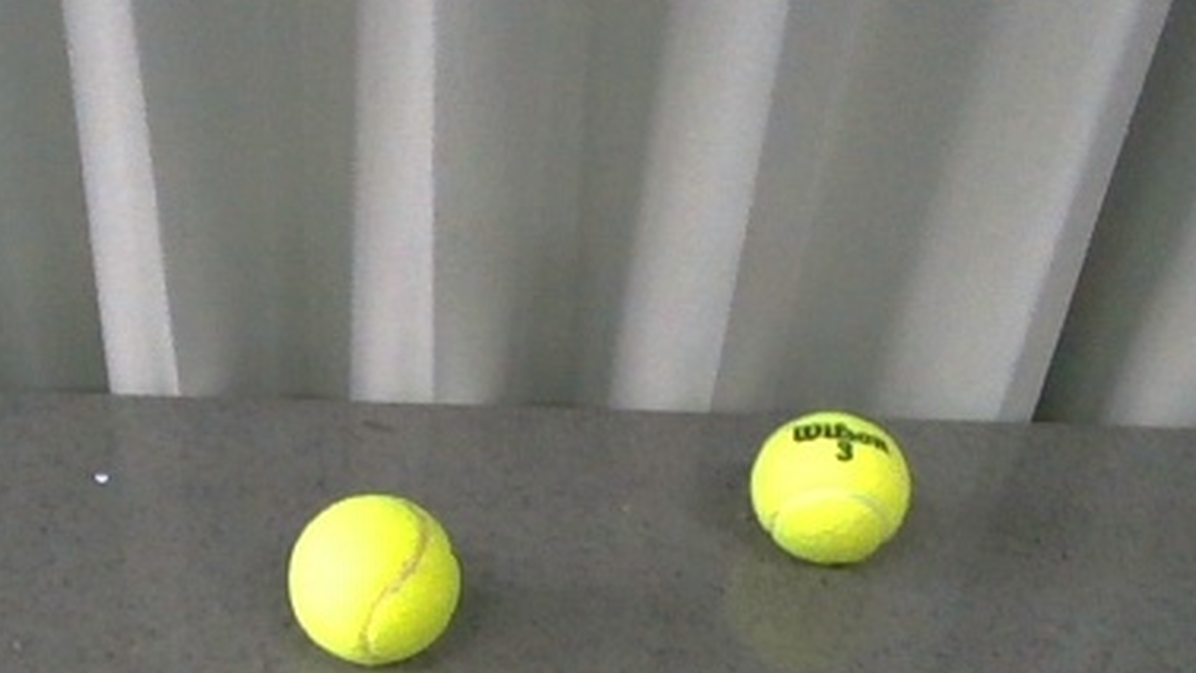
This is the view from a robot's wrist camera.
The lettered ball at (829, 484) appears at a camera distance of 55 centimetres.
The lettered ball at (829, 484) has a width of 7 centimetres.
